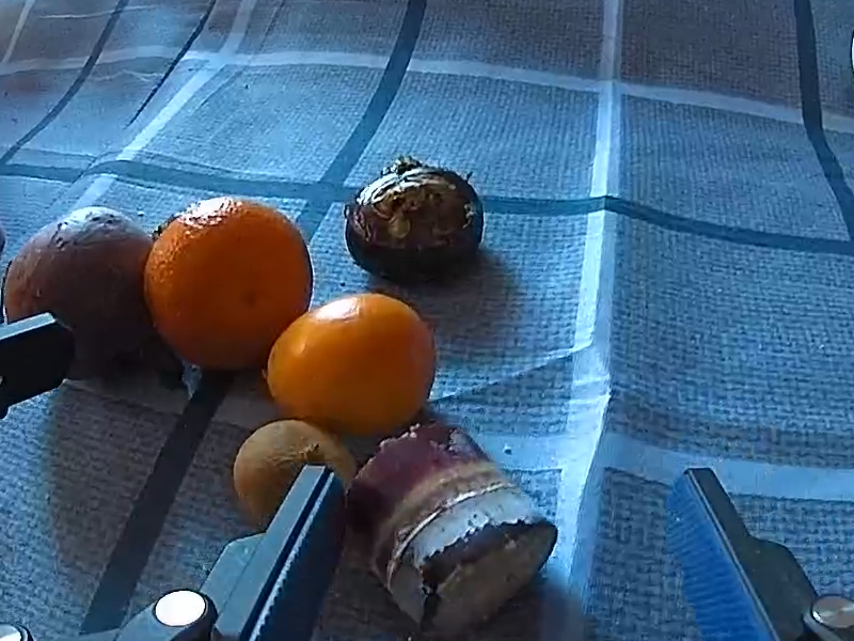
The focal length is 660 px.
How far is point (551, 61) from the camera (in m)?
0.31
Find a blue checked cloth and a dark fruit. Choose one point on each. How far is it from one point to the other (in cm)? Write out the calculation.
Blue checked cloth: at (676, 240), depth ~ 21.9 cm
Dark fruit: at (415, 225), depth ~ 19.5 cm
Difference in the image plane ~ 8.6 cm
Depth difference = 21.9 - 19.5 = 2.4 cm
Straight-line distance = sqrt(difference in the image plane**2 + depth difference**2) = sqrt(8.6**2 + 2.4**2) = 8.9 cm
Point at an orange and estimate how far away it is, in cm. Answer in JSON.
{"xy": [231, 264], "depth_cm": 15.8}
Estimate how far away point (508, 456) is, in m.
0.16
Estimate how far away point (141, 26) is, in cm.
33.5
